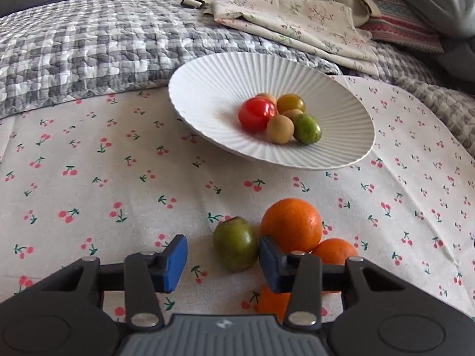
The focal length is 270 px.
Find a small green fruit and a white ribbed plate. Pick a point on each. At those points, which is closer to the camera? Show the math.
Small green fruit: pixel (235, 241), depth ≈ 15.8 cm
White ribbed plate: pixel (209, 87), depth ≈ 28.4 cm
Depths: 15.8 < 28.4
Answer: small green fruit
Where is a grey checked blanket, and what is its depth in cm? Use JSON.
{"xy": [65, 44], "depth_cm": 27.1}
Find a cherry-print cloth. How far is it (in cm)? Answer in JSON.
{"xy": [83, 169], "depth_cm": 21.3}
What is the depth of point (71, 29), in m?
0.29
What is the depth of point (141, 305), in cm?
6.6
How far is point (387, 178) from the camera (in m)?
0.25
